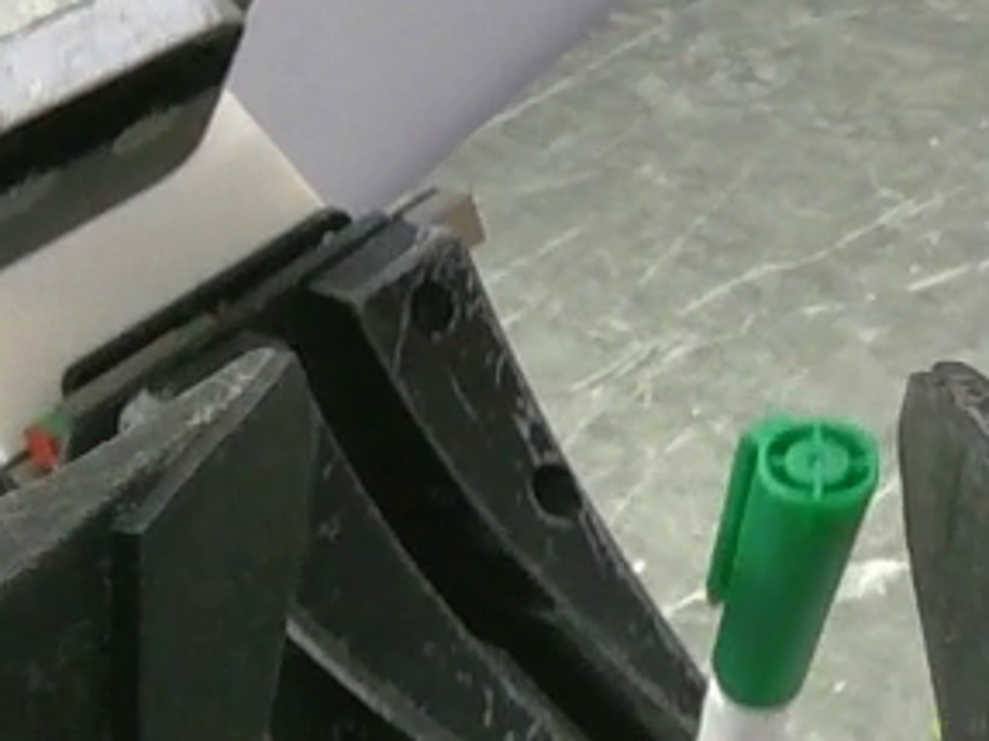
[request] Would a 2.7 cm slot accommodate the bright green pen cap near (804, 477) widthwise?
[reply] Yes
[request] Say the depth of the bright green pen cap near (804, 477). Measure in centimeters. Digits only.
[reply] 14.2
